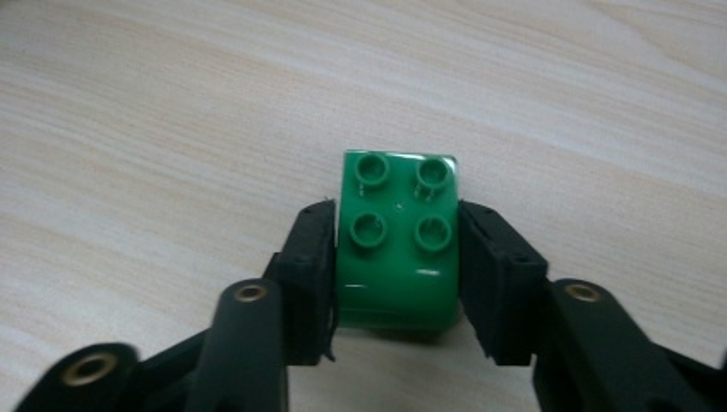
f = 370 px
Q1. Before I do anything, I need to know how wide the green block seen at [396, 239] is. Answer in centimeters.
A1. 2.9

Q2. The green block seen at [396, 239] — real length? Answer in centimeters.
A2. 4.9

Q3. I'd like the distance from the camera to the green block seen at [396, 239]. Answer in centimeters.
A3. 8.8

